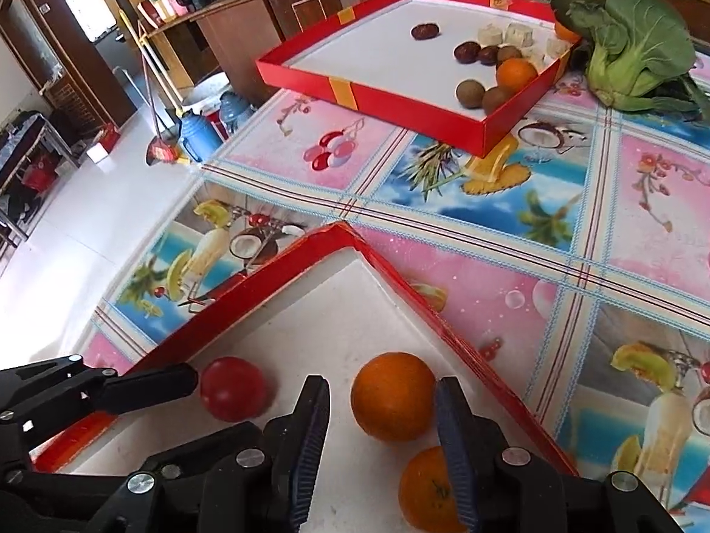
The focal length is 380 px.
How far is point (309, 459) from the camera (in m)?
0.087
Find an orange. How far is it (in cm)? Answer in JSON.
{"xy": [393, 404], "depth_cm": 12.9}
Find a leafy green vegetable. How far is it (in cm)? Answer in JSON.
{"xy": [633, 52], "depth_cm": 18.4}
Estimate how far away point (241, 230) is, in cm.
24.5
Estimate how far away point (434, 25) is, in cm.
30.8
